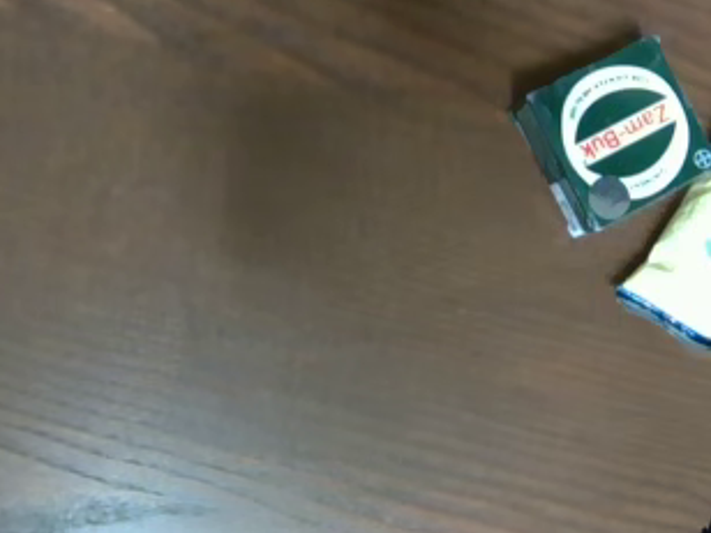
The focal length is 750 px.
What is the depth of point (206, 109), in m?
0.31
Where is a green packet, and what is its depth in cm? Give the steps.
Pixel: (612, 128)
Endpoints: (543, 172), (683, 102)
Apparent size = √((683 − 543)² + (172 − 102)²) = 157 px
Real size ≈ 6.6 cm
Distance from the camera = focal length × real size / apparent size = 750 × 6.6 / 157 = 31.5 cm
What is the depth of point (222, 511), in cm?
30.3
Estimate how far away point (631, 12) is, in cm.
33.6
